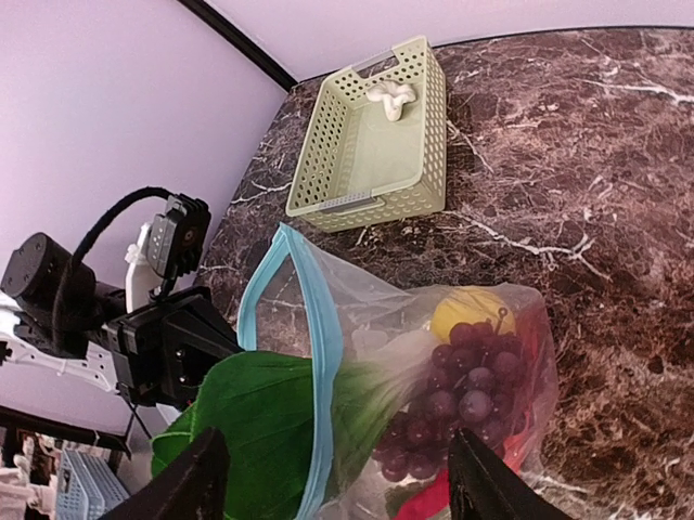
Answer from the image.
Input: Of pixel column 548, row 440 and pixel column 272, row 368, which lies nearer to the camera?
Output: Pixel column 272, row 368.
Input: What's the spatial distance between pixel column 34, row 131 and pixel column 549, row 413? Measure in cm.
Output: 89.7 cm.
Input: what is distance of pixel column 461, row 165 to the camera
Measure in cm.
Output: 45.4 cm.
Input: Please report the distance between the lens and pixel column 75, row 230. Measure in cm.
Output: 61.3 cm.
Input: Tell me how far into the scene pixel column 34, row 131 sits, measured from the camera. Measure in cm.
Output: 52.1 cm.
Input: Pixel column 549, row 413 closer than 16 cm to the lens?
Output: No.
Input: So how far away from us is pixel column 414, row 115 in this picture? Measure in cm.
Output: 54.1 cm.
